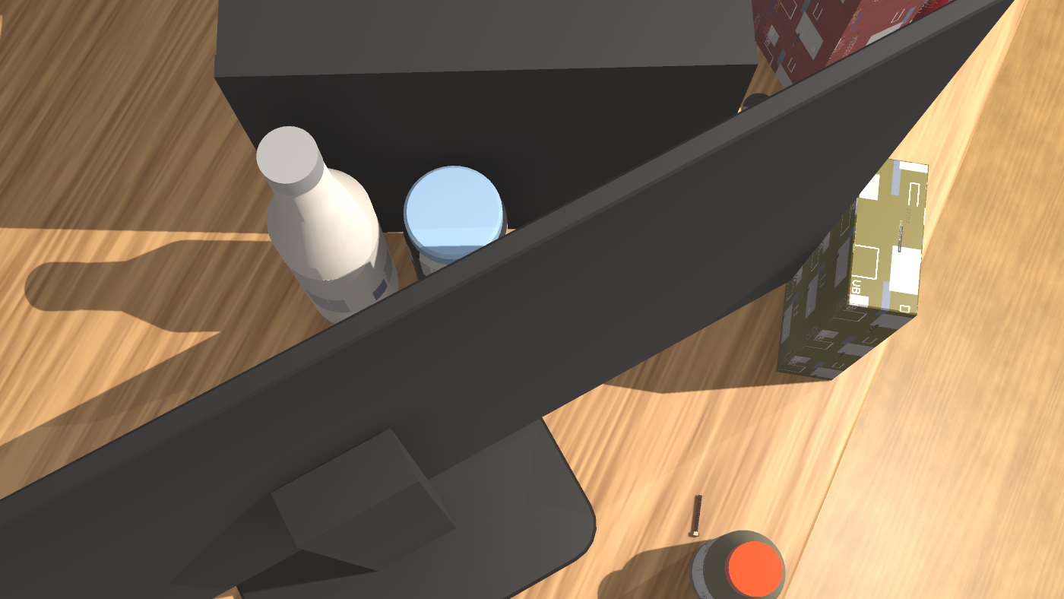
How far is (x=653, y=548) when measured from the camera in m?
0.74

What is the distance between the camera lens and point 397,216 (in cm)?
76.5

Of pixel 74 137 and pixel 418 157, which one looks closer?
pixel 418 157

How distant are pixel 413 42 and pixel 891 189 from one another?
10.41 inches

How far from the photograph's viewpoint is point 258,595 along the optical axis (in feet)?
2.37

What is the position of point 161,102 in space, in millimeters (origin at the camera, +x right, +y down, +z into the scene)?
(-263, -140, 820)

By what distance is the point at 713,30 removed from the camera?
571 mm

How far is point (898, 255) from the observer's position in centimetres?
60.9

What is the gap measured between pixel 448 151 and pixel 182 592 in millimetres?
276

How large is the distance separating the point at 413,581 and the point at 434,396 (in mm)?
287

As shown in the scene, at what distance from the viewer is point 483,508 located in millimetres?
738

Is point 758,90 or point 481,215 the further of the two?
point 758,90

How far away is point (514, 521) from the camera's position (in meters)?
0.74

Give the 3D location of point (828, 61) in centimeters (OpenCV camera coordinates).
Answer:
(19.1, -15.3, 74.4)

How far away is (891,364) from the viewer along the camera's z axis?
67.05 inches

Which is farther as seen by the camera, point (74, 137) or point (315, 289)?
point (74, 137)

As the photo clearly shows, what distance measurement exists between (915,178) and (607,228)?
0.30 meters

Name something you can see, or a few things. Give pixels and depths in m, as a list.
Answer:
- bottle [324, 226]: 0.618 m
